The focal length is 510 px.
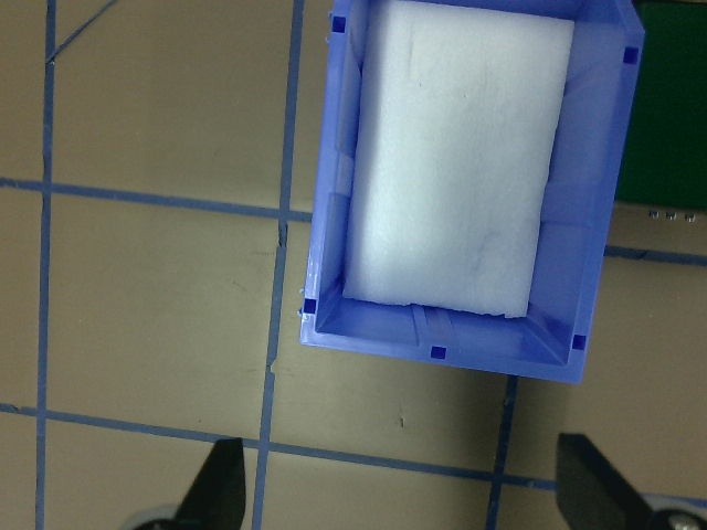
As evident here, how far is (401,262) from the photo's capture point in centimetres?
45.0

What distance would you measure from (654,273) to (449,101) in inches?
9.77

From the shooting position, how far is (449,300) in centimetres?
45.2

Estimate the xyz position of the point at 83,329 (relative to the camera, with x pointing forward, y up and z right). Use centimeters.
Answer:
(51.6, -6.3, -27.5)

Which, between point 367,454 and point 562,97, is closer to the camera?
point 562,97

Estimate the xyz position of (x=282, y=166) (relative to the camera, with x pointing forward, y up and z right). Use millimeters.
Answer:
(482, 95, -70)

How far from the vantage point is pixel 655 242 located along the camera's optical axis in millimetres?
468

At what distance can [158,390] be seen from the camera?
0.518m

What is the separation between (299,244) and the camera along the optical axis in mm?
490

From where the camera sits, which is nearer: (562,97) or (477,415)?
(562,97)

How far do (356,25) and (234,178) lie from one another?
0.620 feet

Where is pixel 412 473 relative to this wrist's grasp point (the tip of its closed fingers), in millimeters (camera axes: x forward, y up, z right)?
(352, -149, 44)

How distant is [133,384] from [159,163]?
22.3cm

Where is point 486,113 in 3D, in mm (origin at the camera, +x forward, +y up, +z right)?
(431, 130, 109)

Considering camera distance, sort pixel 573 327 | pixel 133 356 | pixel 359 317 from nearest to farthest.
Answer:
pixel 573 327 → pixel 359 317 → pixel 133 356

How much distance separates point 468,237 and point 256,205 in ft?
0.657

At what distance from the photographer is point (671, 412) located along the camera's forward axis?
48.8 centimetres

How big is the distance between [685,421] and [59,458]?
631mm

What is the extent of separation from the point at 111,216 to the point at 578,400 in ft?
1.592

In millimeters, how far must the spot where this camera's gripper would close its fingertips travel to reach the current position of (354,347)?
199

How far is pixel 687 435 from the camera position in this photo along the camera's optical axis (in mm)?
490

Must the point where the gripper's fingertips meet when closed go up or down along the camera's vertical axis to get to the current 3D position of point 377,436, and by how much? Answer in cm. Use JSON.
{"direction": "down", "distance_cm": 11.1}

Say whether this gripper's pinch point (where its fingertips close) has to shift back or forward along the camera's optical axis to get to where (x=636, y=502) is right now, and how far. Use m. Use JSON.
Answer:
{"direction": "back", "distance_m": 0.050}

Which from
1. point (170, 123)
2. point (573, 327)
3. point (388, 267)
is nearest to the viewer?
point (573, 327)

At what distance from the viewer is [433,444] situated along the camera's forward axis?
1.663ft

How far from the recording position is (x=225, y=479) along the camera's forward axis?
12.6 cm

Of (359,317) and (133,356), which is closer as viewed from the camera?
(359,317)
